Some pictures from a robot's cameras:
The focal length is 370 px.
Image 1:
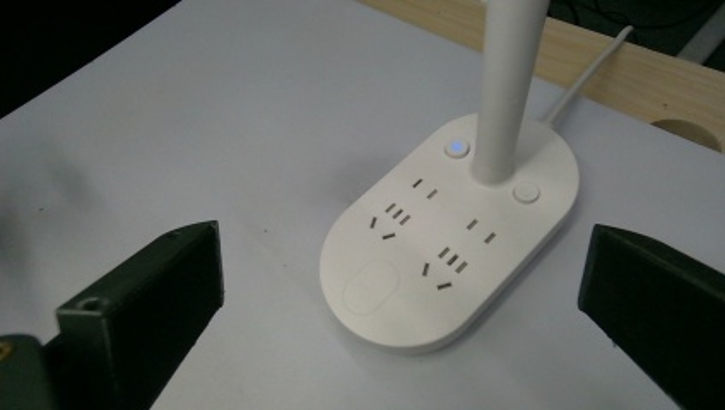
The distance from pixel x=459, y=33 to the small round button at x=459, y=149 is 19.6 cm.
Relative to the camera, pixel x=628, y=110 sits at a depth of 28.9 cm.
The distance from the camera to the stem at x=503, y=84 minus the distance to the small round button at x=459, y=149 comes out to -8.0 cm.
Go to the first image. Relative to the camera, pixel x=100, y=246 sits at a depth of 30.8 cm.
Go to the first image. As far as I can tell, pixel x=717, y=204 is 21.9 cm from the camera.
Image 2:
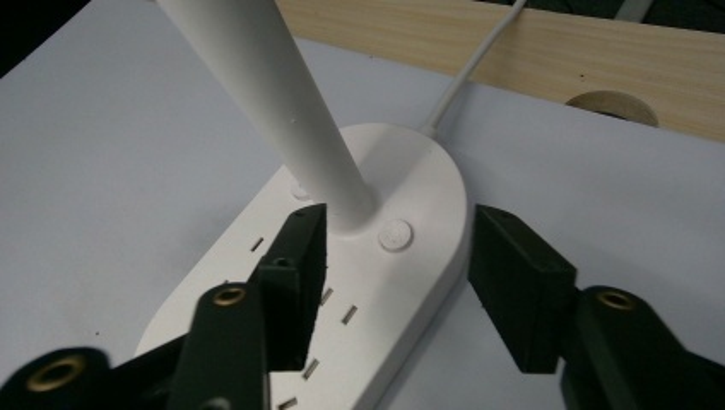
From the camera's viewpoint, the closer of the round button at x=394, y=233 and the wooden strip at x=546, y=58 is the round button.
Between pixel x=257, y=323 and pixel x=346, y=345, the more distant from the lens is pixel x=346, y=345.
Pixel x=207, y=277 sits 16.8 cm from the camera.
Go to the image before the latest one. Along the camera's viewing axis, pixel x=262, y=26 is 41.5 cm out.
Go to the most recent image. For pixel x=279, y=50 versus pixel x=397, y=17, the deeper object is pixel x=397, y=17.
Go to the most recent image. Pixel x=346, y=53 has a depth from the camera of 26.3 cm.
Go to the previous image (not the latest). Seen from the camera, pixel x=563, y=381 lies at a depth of 19.1 cm.
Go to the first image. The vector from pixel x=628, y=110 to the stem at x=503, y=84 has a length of 19.8 cm.
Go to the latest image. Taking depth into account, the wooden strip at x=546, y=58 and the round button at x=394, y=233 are 17.4 cm apart.
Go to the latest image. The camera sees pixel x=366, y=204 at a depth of 15.1 cm.
